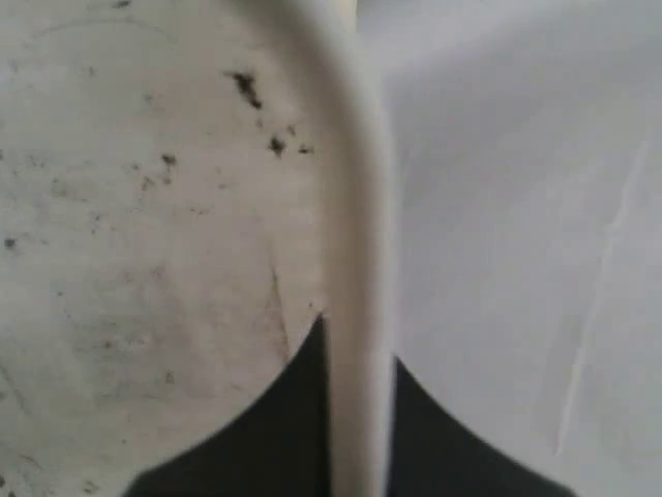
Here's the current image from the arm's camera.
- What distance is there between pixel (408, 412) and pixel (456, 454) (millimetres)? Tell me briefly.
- My estimate is 13 mm.
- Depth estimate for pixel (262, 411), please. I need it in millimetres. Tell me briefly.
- That's 77 mm.
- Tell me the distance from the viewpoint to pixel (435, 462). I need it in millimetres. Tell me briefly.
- I'd estimate 63 mm.
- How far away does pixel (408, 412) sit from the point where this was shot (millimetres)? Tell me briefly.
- 78 mm from the camera.
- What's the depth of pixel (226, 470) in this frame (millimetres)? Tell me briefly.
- The camera is 58 mm from pixel (226, 470).
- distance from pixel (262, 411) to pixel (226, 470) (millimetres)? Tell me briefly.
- Looks like 19 mm.
